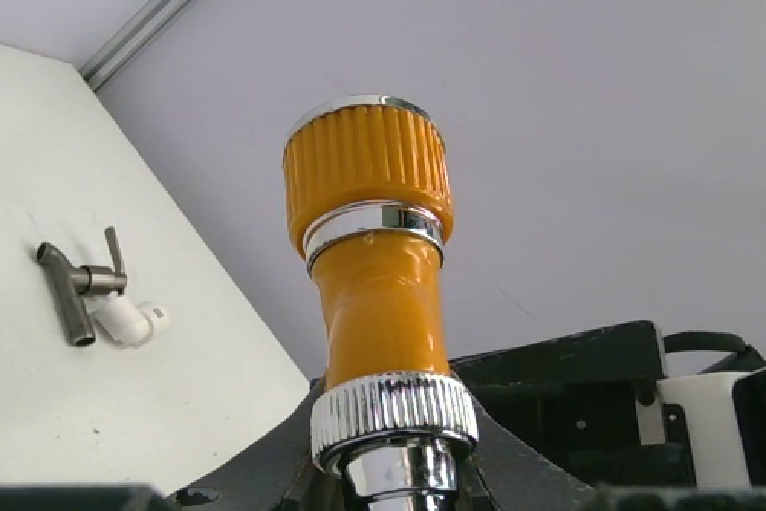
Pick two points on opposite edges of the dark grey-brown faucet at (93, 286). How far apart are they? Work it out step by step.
True size ~ 6.7 cm
Opposite edges: (55, 296), (125, 278)
Apparent size = sqrt((125 - 55)**2 + (296 - 278)**2) = 72 px
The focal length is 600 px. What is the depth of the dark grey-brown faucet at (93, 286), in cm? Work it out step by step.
Depth = focal length * true size / apparent size = 600 * 6.7 / 72 = 55.8 cm
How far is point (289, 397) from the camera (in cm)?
79.9
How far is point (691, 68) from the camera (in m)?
0.749
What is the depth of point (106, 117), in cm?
81.4
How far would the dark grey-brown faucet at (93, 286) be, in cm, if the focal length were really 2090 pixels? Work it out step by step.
Depth = focal length * true size / apparent size = 2090 * 6.7 / 72 = 194.5 cm
